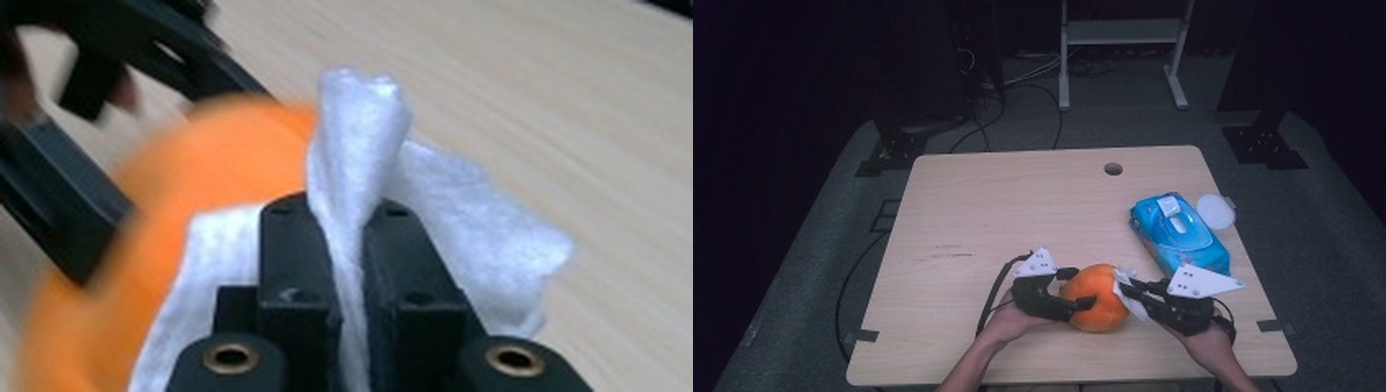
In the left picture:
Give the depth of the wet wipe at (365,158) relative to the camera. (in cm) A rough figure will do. 10cm
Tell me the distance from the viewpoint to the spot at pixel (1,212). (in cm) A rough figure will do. 29cm
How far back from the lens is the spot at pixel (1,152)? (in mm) 140mm
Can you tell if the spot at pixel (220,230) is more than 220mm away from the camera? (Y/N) N
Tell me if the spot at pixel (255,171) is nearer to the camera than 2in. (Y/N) N
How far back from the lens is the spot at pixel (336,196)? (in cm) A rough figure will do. 10cm
